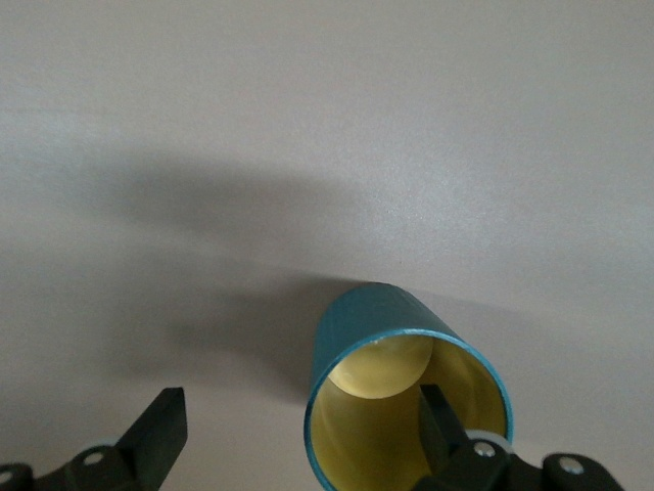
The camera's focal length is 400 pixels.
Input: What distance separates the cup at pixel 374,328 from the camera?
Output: The camera is 0.161 m from the cup at pixel 374,328.
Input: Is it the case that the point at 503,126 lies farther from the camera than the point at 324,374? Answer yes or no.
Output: yes
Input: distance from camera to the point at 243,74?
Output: About 0.221 m.
